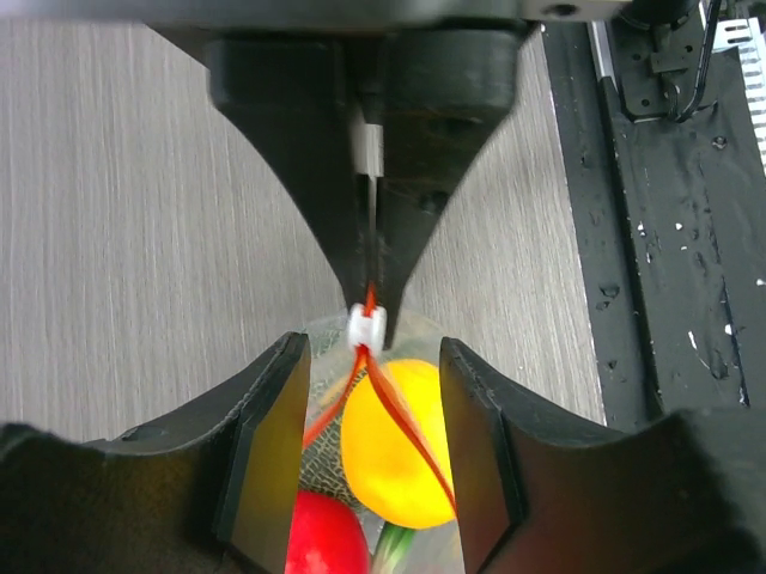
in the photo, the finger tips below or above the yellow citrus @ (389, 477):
above
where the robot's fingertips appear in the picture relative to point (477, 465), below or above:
above
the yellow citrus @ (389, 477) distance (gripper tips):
86 mm
